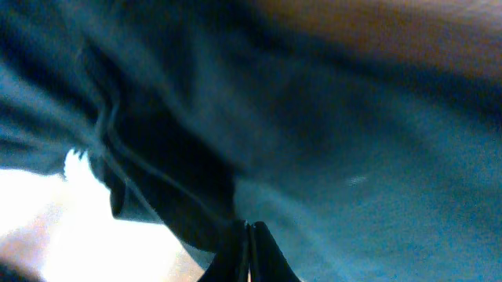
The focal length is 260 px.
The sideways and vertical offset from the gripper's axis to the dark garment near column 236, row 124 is 0.6 cm left and 2.8 cm up.
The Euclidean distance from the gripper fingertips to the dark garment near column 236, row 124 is 4.8 cm.
